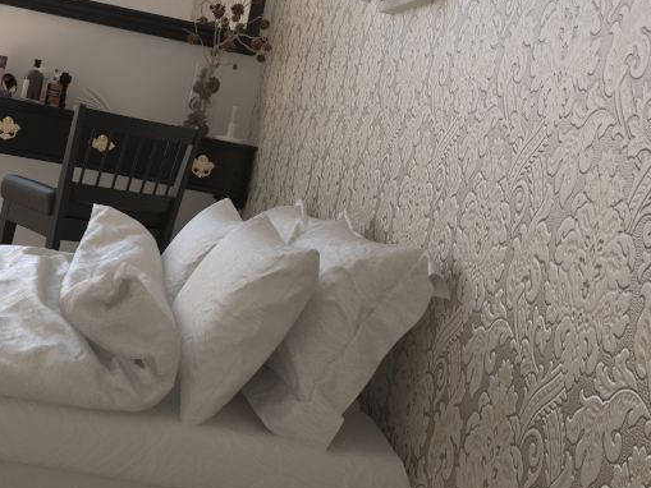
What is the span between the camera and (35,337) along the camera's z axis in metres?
1.82

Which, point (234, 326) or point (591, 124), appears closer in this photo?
point (591, 124)

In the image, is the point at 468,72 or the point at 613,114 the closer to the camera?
the point at 613,114

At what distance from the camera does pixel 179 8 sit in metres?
4.29

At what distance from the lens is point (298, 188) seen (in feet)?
10.4

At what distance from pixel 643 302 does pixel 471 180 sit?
600mm

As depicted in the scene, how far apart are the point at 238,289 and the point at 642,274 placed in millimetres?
747

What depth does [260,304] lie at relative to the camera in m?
1.78

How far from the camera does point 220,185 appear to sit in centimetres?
401

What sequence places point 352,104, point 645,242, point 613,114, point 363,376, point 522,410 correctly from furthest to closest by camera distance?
point 352,104 > point 363,376 > point 522,410 > point 613,114 > point 645,242

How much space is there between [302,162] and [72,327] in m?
1.46

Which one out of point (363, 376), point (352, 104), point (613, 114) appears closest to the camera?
point (613, 114)

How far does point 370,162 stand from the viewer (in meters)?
2.43

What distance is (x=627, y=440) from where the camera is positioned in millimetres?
1216

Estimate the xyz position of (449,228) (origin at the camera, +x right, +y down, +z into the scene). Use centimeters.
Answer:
(20, -3, 186)

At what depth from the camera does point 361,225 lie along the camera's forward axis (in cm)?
242

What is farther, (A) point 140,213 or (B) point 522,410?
(A) point 140,213

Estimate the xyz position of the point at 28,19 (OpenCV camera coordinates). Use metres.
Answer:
(-1.14, -0.85, 4.19)

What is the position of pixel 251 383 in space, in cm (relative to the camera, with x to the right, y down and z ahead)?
(-13, 23, 195)

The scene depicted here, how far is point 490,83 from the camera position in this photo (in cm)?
177

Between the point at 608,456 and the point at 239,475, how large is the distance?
2.23 feet

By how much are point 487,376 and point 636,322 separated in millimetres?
403

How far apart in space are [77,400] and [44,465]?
4.2 inches
